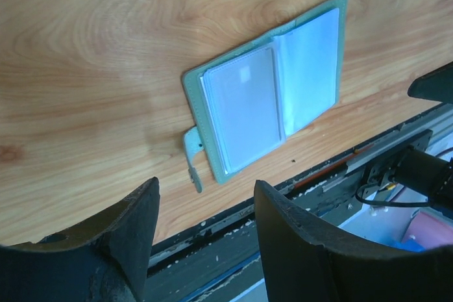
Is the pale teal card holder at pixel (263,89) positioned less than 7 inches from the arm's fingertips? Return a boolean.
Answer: True
